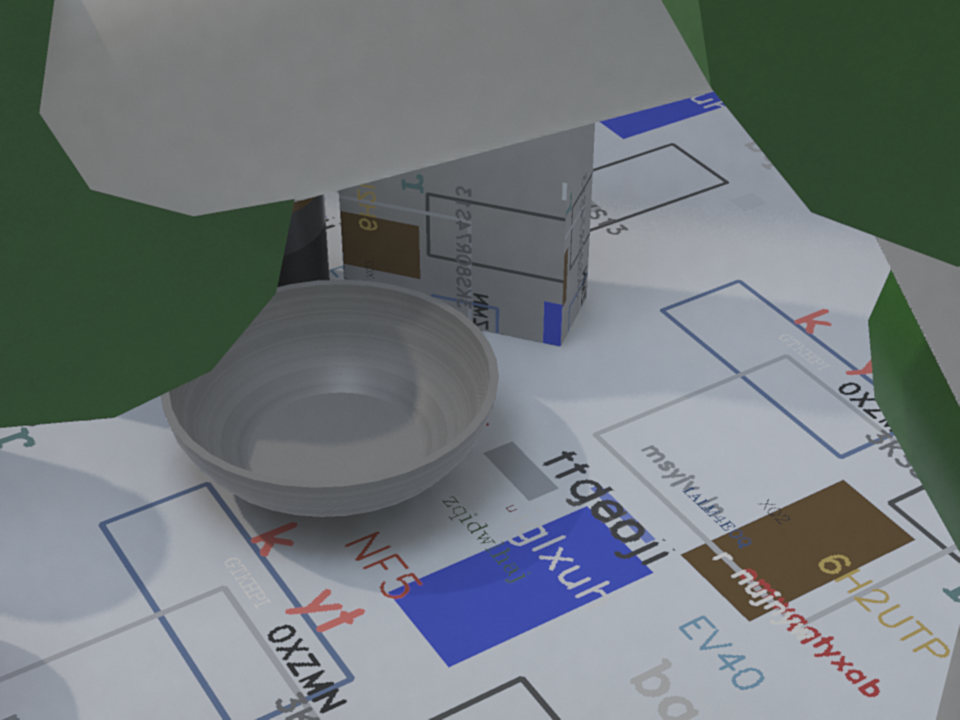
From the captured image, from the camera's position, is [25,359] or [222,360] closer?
[25,359]

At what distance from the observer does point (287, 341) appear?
2.040 feet

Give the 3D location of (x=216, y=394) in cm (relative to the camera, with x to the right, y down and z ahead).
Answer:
(-9.5, 1.2, 60.1)

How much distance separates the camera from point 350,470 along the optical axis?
0.586m

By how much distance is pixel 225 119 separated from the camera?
0.829 feet

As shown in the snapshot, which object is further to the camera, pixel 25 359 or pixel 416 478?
pixel 416 478

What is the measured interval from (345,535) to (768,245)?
245 millimetres

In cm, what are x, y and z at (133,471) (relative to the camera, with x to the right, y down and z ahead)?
(-12.3, 4.0, 59.1)

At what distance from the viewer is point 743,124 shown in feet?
0.571

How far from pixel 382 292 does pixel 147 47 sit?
14.56 inches

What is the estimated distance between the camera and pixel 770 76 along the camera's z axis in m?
0.171

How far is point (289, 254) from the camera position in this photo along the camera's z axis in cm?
63.0

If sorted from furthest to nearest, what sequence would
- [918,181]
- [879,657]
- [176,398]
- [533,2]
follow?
[176,398] → [879,657] → [533,2] → [918,181]

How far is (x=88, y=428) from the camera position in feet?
2.002

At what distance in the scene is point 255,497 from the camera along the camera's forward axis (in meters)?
0.542

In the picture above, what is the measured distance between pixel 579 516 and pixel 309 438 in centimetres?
10.2

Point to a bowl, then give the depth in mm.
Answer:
(339, 399), 617 mm

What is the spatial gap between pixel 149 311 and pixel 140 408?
0.333 m
